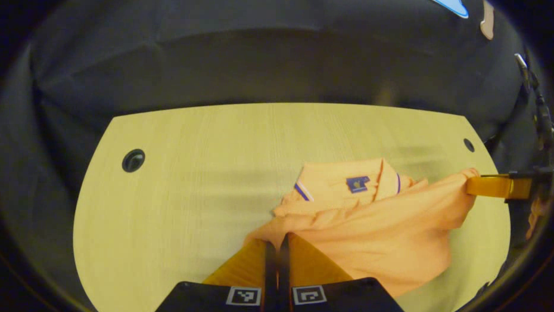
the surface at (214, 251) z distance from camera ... 24 cm
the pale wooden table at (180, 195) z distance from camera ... 30 cm
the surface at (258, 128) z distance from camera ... 39 cm
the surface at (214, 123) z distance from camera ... 40 cm
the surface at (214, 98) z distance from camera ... 41 cm
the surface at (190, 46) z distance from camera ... 28 cm
